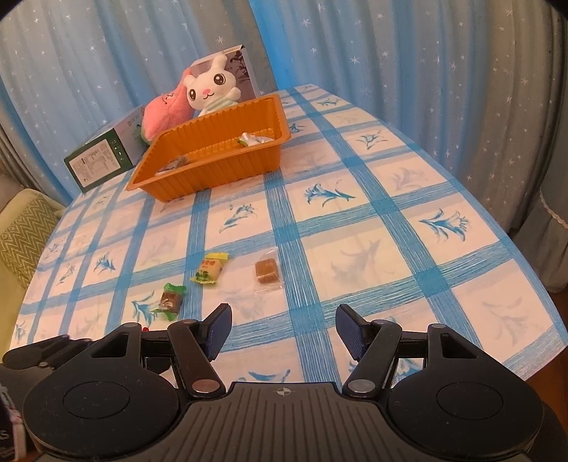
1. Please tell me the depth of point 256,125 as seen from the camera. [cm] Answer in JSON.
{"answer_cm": 49.8}
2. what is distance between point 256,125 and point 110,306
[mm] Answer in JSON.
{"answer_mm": 421}
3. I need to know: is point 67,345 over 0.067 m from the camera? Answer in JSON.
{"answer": true}
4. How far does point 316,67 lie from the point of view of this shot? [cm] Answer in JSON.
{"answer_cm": 70.5}
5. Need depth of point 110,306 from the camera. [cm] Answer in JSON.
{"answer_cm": 29.0}
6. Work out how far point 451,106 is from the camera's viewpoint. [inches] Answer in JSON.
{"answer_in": 28.6}
